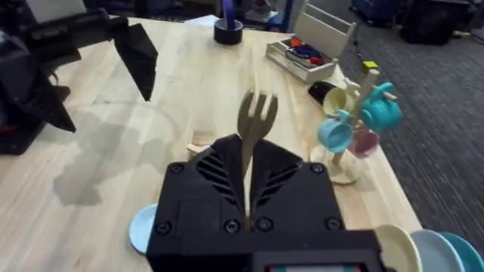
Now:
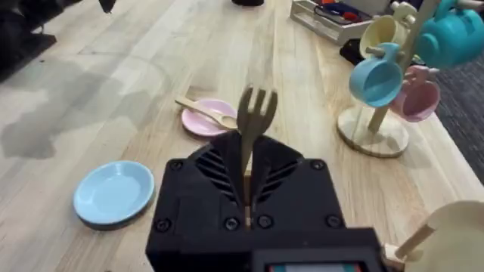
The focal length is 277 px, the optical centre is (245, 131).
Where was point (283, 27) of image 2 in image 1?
[260, 66]
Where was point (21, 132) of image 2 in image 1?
[68, 183]
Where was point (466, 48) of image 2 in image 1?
[388, 122]
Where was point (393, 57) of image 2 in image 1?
[346, 120]
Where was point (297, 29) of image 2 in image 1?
[272, 69]
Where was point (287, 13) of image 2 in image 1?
[263, 51]
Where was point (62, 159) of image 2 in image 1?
[108, 204]
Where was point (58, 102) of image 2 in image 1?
[90, 153]
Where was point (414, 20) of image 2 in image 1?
[358, 94]
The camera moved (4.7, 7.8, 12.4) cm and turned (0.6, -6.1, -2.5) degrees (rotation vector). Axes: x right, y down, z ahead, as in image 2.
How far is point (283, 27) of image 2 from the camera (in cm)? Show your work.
Same point in image 1: (260, 66)
Lens distortion: small
Corrected for the turn = (260, 66) rotated by (-0.6, 6.1, 2.5) degrees = (293, 70)
Shift in y = 70 - 27 = 43 px
Pixels from centre = 70 - 131 = -61 px
Depth = (focal length * move down - pixels from centre * move ahead) / shift = (277 * 7.8 - (-61) * 12.4) / 43 = (2160.6 - (-756.4)) / 43 = 2917 / 43 = 67.8 cm
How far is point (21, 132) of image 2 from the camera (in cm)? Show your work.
Same point in image 1: (68, 183)
Lens distortion: small
Corrected for the turn = (68, 183) rotated by (-0.6, 6.1, 2.5) degrees = (105, 176)
Shift in x = 105 - 21 = 84 px
Pixels from centre = 105 - 245 = -140 px
Depth = (focal length * move right - pixels from centre * move ahead) / shift = (277 * 4.7 - (-140) * 12.4) / 84 = (1301.9 - (-1736)) / 84 = 3037.9 / 84 = 36.2 cm
